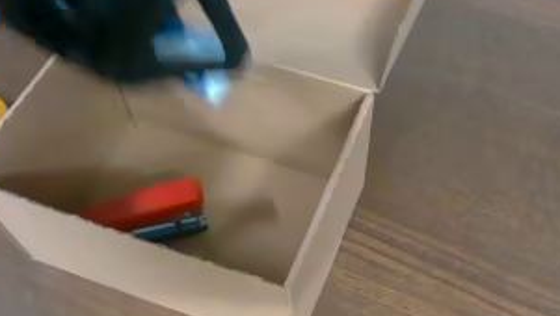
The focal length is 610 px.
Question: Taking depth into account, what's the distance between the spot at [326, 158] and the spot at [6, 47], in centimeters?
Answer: It's about 29.7 cm.

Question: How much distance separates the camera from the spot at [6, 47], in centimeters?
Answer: Around 53.4 cm.

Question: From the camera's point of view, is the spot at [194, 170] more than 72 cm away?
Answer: no

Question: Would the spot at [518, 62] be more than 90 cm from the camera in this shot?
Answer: no

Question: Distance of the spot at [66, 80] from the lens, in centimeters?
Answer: The depth is 39.5 cm.

